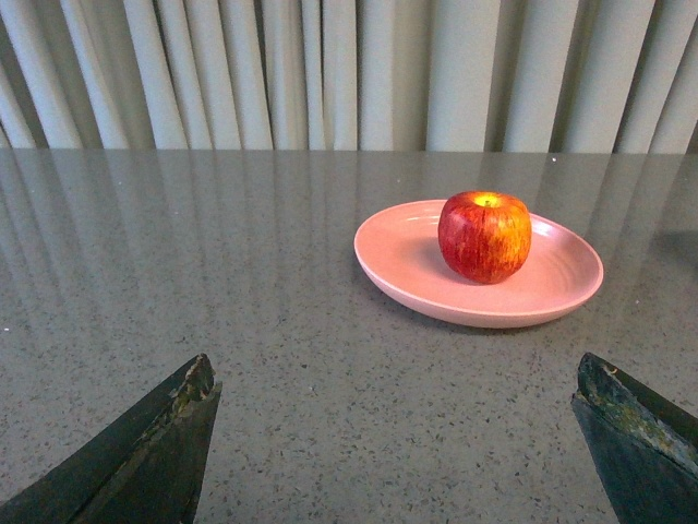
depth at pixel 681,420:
75 millimetres
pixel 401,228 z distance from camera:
414 millimetres
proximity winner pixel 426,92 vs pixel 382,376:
pixel 382,376
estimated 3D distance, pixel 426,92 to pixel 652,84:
336 millimetres
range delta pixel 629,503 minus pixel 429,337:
-211 millimetres
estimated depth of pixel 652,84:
650 millimetres
